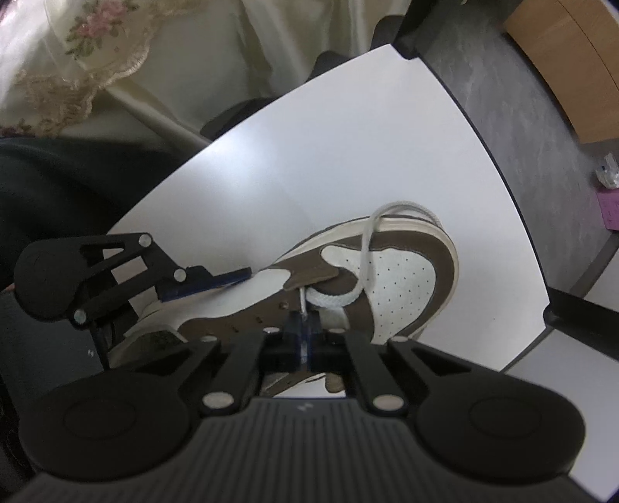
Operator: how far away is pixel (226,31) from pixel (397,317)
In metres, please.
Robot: 0.342 metres.
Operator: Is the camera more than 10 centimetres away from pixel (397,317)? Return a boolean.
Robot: True
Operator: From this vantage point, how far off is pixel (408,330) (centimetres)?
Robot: 18.9 centimetres.
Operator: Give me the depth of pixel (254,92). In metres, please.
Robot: 0.398 metres.
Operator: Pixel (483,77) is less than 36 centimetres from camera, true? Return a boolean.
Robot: False
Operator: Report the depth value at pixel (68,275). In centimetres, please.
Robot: 11.0 centimetres.
